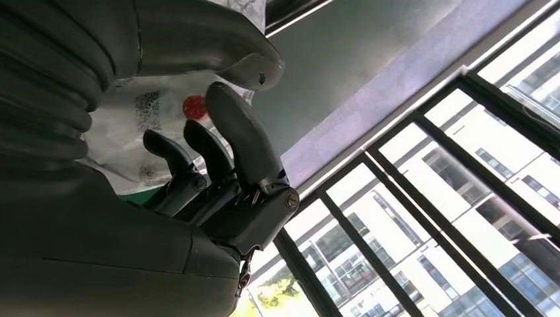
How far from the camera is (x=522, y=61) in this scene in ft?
5.534

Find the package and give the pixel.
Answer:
(142,126)

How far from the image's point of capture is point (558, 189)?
1463 mm

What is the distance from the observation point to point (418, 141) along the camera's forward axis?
1777 millimetres

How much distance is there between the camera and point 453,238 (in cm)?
154.1
